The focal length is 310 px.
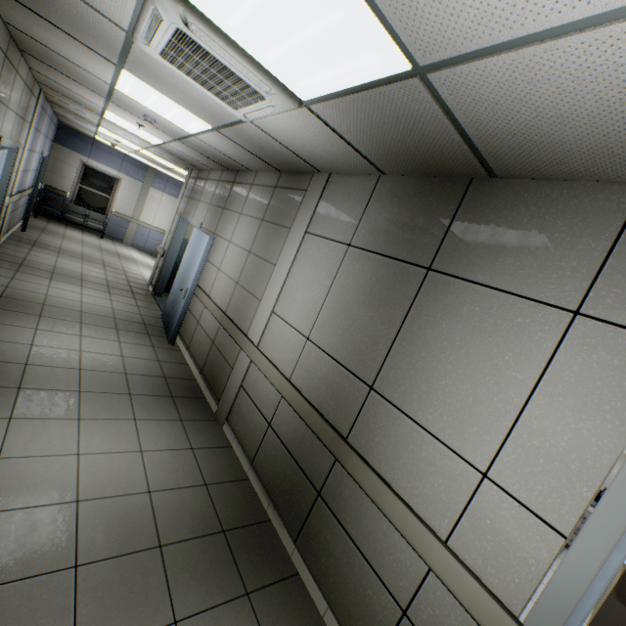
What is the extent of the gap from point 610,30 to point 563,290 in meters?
1.12

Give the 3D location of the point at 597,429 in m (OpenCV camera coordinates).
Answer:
(1.33, 0.55, 1.46)

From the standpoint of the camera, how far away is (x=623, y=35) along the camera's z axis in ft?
3.12

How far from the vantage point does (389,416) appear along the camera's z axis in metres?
2.27

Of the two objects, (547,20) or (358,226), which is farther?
(358,226)

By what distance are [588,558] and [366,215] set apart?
2616 mm

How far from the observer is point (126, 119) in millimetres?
5398

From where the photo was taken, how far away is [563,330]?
164cm

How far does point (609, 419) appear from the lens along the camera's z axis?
1.44 m

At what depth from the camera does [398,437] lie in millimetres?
2180

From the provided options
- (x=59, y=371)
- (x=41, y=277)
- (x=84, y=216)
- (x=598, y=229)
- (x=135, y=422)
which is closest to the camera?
(x=598, y=229)

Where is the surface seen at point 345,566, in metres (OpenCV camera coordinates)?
(0.24, 1.82, 2.25)

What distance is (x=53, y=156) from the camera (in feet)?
36.0

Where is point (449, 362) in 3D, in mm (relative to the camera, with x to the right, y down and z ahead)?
(890, 322, 2041)

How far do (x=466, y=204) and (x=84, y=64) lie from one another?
427cm

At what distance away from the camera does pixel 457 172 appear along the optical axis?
87.2 inches

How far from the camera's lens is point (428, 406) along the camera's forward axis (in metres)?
2.07

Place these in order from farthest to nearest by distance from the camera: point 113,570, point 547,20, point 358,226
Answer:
point 358,226 > point 113,570 > point 547,20

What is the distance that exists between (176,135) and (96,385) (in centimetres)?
387

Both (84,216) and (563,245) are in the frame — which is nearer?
(563,245)

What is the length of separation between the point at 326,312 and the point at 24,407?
9.74ft

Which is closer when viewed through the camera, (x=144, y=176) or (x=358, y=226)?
(x=358, y=226)

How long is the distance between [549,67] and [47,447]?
4.00 meters
